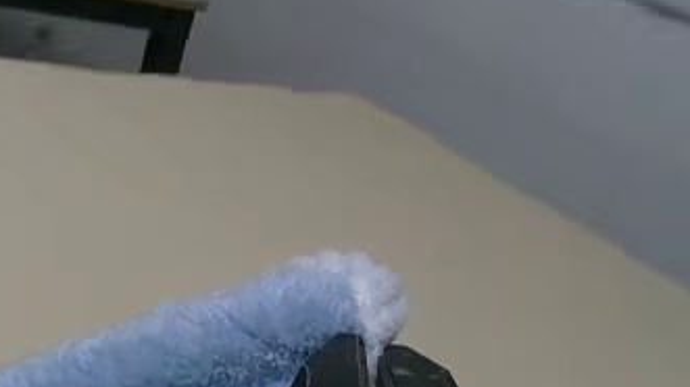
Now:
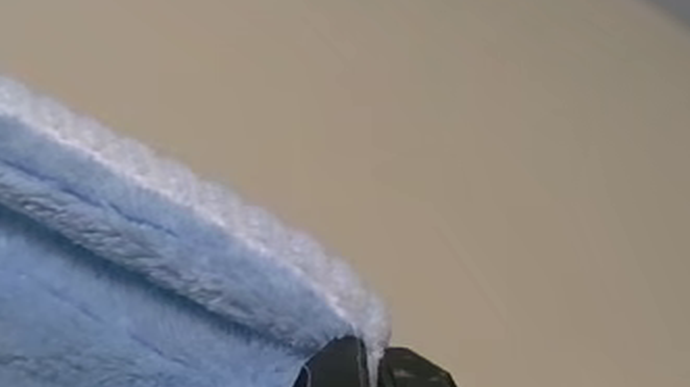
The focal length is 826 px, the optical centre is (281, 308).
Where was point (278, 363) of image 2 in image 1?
out of view
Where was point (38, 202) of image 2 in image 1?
out of view
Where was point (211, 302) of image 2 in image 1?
out of view
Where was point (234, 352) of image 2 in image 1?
out of view
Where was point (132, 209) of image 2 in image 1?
out of view
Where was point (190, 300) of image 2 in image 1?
out of view
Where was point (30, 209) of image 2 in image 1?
out of view
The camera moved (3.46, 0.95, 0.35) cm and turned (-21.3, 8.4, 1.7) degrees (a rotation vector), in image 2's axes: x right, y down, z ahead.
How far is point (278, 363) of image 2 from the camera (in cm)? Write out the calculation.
Same point in image 1: out of view, so can't triangulate
Depth ~ 14.9 cm
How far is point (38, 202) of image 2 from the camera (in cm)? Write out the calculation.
Same point in image 1: out of view, so can't triangulate
Depth ~ 15.5 cm
